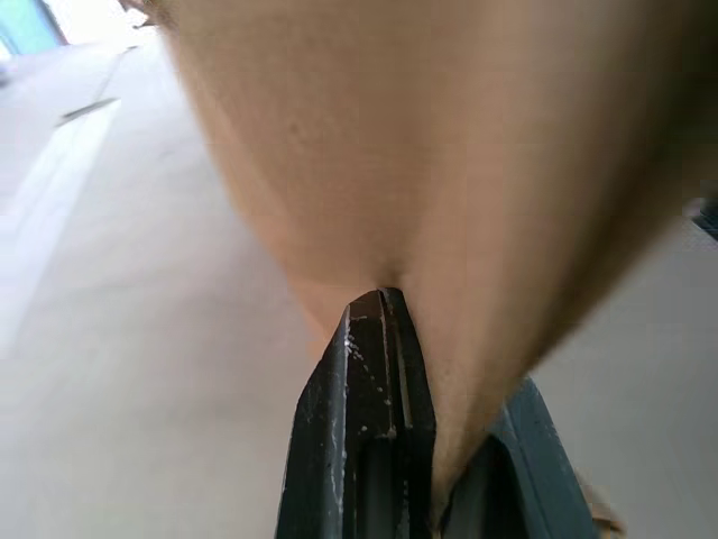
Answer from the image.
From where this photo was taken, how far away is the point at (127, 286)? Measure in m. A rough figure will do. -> 0.24 m
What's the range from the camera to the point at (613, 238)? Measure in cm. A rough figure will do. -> 7 cm
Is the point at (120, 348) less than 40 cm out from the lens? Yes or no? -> Yes
